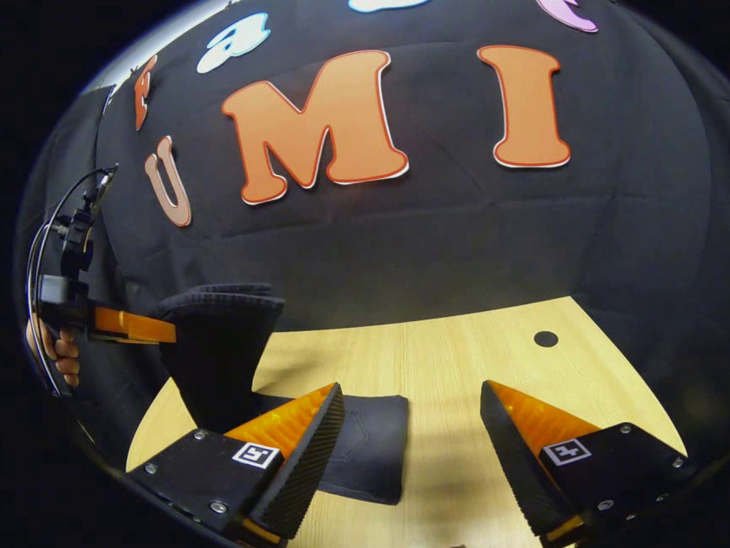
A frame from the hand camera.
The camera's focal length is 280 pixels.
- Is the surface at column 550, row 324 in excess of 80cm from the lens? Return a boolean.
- False
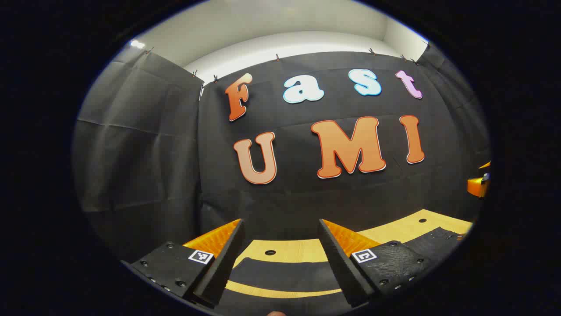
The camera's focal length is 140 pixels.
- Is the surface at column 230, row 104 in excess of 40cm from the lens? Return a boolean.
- True
